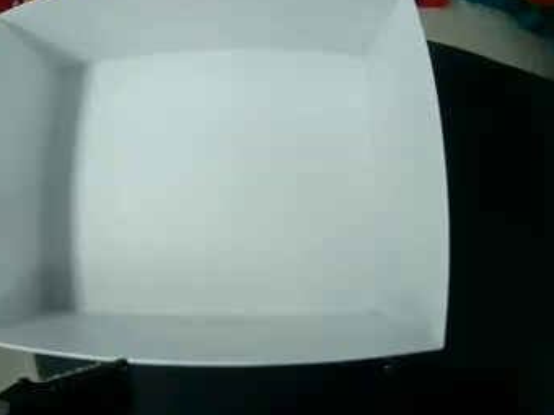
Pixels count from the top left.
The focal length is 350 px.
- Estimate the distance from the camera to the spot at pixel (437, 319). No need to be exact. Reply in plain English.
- 21 centimeters or so.
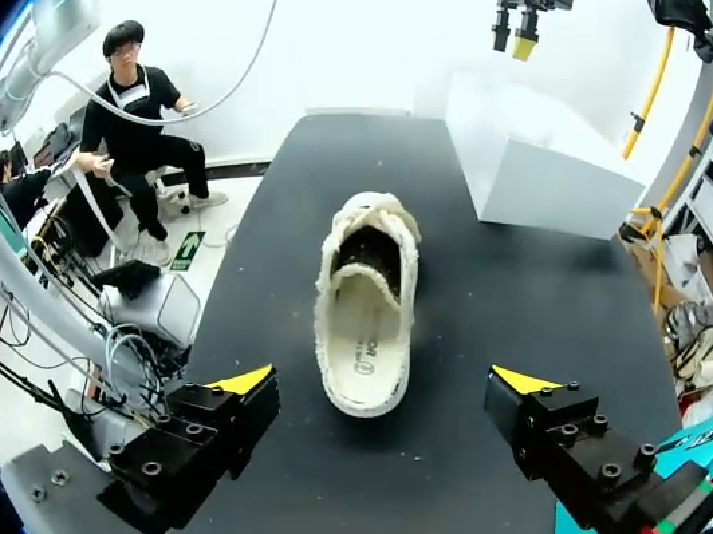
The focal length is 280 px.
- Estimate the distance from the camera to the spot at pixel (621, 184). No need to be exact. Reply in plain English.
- 28 centimeters or so.
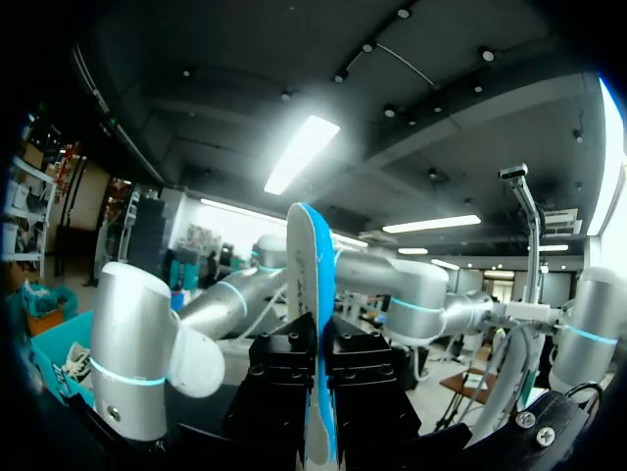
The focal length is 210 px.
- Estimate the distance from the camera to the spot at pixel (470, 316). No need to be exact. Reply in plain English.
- 46 centimeters or so.
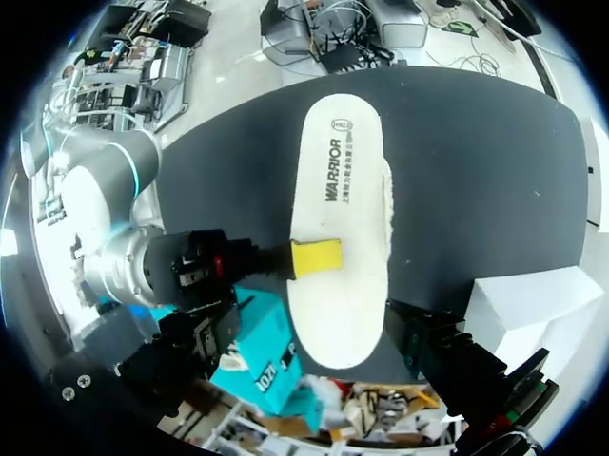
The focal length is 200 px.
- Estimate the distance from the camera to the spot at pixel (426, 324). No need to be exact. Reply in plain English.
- 6 centimeters or so.
